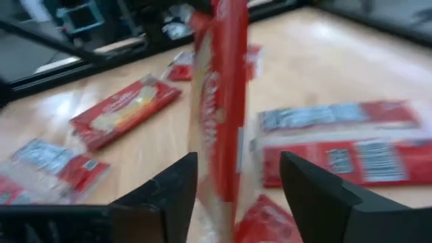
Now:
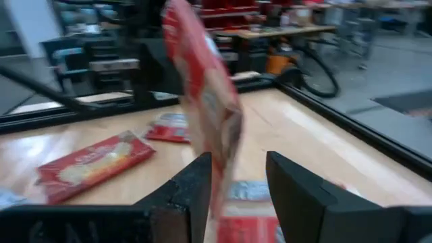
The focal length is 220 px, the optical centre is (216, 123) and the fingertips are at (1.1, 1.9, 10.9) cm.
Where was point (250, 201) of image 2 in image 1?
[295, 128]
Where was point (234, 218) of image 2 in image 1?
[277, 147]
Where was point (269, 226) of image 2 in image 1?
[323, 151]
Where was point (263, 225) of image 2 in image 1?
[316, 150]
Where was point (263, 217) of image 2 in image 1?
[315, 142]
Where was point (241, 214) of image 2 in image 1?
[286, 142]
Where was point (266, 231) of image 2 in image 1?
[319, 156]
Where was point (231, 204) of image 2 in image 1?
[273, 133]
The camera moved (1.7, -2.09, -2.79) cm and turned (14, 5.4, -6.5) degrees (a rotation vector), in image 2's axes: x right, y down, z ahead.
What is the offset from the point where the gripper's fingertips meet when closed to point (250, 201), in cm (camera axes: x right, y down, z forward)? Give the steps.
Same point in image 1: (295, 128)
Lens distortion: small
Corrected for the turn = (295, 128) rotated by (-14, -5.4, 6.5) degrees = (271, 190)
Parallax in x = 271 - 250 = 21 px
Pixels from centre = 271 - 216 = 55 px
Depth = (focal length · move right - pixels from centre · move ahead) / parallax = (220 · 1.7 - 55 · (-2.79)) / 21 = (374 - (-153.45)) / 21 = 527.45 / 21 = 25.1 cm
Right of the camera = (x - centre x) · depth / focal length = (250 - 216) · 25.1 / 220 = 3.9 cm
Down from the camera = (y - centre y) · depth / focal length = (201 - 123) · 25.1 / 220 = 8.9 cm
Offset = (right, down, depth) - fingertips = (3.9, 8.9, 25.1) - (1.1, 1.9, 10.9) = (2.8, 7.0, 14.2) cm
Between the fingers? no
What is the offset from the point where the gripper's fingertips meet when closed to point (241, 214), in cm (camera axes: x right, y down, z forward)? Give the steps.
Same point in image 1: (286, 142)
Lens distortion: small
Corrected for the turn = (286, 142) rotated by (-14, -5.4, 6.5) degrees = (261, 204)
Parallax in x = 261 - 241 = 20 px
Pixels from centre = 261 - 216 = 45 px
Depth = (focal length · move right - pixels from centre · move ahead) / parallax = (220 · 1.7 - 45 · (-2.79)) / 20 = (374 - (-125.55)) / 20 = 499.55 / 20 = 25.0 cm
Right of the camera = (x - centre x) · depth / focal length = (241 - 216) · 25.0 / 220 = 2.8 cm
Down from the camera = (y - centre y) · depth / focal length = (214 - 123) · 25.0 / 220 = 10.3 cm
Offset = (right, down, depth) - fingertips = (2.8, 10.3, 25.0) - (1.1, 1.9, 10.9) = (1.7, 8.4, 14.1) cm
Between the fingers? no
